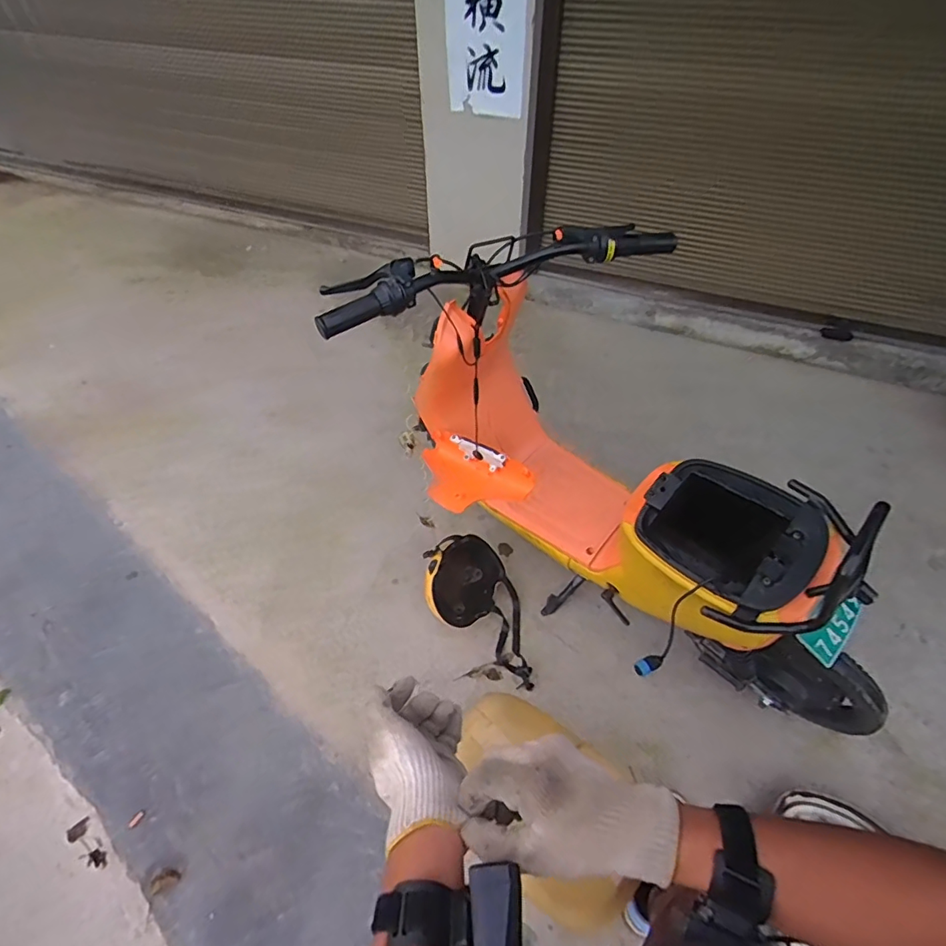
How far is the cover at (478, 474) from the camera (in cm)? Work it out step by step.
Edges: (431, 473), (534, 474)
True span: about 24.6 cm
Apparent span = sqrt((534 - 431)^2 + (474 - 473)^2) = 103 px
Focal length: about 520 px
Distance from the camera = focal length * true span / apparent span = 520 * 24.6 / 103 = 124.2 cm
